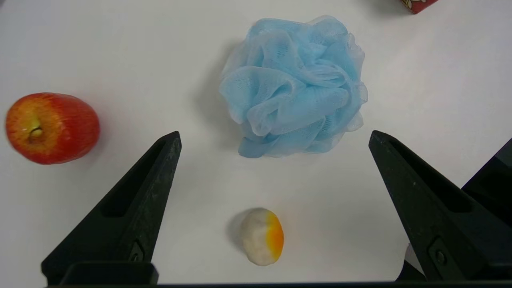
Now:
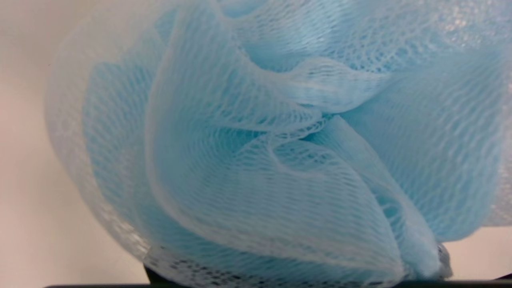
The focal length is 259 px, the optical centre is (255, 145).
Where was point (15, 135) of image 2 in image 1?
[149, 126]
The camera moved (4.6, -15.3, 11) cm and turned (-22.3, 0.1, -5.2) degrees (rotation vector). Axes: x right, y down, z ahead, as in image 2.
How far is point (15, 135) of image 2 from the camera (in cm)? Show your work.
Match in image 1: (149, 126)
Lens distortion: small
Without the rotation = (149, 126) rotated by (22.3, -0.1, 5.2) degrees = (143, 4)
Parallax in y = 4 - 135 = -131 px
Pixels from centre = 4 - 145 = -141 px
Depth = (focal length * move down - pixels from centre * move ahead) / parallax = (259 * (-15.3) - (-141) * 11) / (-131) = (-3962.7 - (-1551)) / (-131) = -2411.7 / (-131) = 18.4 cm
